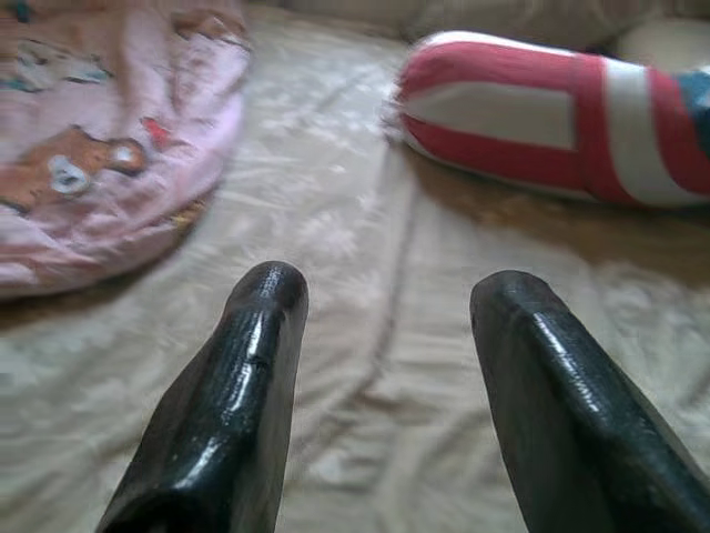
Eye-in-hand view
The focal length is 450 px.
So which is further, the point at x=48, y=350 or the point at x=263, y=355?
the point at x=48, y=350
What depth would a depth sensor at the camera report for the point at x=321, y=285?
about 51.7 cm
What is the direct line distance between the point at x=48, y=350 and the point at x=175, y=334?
about 10.8 cm
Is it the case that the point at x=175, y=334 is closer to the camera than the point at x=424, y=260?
yes
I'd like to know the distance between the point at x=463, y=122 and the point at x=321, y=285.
about 33.4 cm
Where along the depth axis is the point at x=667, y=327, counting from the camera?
about 55.1 cm
